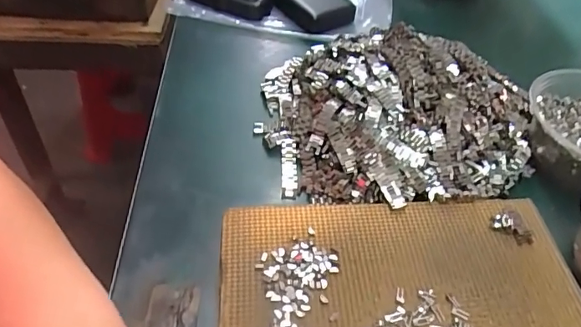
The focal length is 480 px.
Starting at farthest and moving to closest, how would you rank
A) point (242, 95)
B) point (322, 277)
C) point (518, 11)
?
point (518, 11)
point (242, 95)
point (322, 277)

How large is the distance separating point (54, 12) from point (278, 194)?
35.3cm

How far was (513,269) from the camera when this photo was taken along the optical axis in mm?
357

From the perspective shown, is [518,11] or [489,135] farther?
[518,11]

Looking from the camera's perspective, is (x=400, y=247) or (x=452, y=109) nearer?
(x=400, y=247)

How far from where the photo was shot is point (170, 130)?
0.457 m

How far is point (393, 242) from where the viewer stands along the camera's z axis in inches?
14.42

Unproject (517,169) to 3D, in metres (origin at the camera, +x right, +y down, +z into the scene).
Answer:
(0.208, 0.005, 0.425)

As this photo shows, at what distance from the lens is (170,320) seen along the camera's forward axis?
0.328 m

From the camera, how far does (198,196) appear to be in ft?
1.342

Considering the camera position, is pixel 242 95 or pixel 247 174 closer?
pixel 247 174

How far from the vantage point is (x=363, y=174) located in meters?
0.403

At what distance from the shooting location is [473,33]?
0.733 m

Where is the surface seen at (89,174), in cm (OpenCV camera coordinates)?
(-57.2, 3.0, 141.2)

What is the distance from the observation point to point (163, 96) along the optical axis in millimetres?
478

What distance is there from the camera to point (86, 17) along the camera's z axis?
0.553 metres

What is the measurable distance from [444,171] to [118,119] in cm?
112.8

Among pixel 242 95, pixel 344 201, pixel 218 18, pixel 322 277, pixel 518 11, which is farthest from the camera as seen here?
pixel 518 11

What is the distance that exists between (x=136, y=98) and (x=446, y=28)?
875 mm

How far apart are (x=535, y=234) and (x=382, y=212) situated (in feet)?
0.417

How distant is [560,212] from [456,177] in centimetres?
11.1

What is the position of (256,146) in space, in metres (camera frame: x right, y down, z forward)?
(-0.032, -0.016, 0.450)

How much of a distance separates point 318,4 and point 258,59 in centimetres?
12.0
